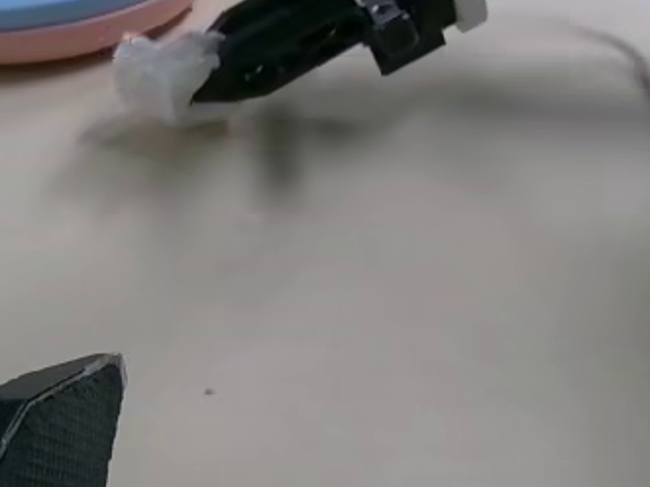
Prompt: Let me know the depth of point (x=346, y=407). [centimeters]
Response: The depth is 21 centimetres.

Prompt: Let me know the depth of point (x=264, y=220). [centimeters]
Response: The depth is 28 centimetres.

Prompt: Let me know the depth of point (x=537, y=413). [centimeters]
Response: The depth is 21 centimetres.

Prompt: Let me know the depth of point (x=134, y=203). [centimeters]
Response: The depth is 29 centimetres.

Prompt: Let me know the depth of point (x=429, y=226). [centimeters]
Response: The depth is 28 centimetres.

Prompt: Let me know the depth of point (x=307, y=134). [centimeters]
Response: The depth is 32 centimetres.

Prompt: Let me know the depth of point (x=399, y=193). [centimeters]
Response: Approximately 29 centimetres.

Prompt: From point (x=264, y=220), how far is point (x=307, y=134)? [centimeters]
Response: Best guess: 6 centimetres.

